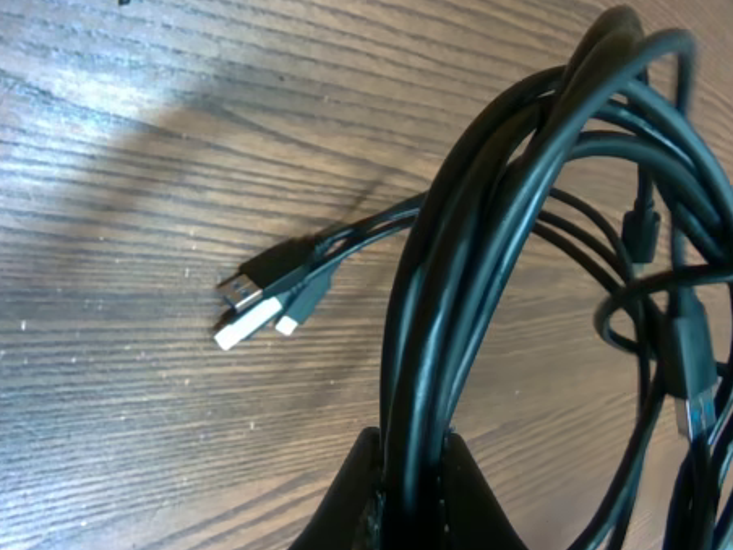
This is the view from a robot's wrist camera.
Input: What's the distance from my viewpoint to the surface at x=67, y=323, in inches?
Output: 7.5in
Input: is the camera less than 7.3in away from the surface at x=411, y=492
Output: yep
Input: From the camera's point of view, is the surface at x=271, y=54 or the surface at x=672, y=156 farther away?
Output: the surface at x=271, y=54
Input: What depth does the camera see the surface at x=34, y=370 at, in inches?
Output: 7.4in
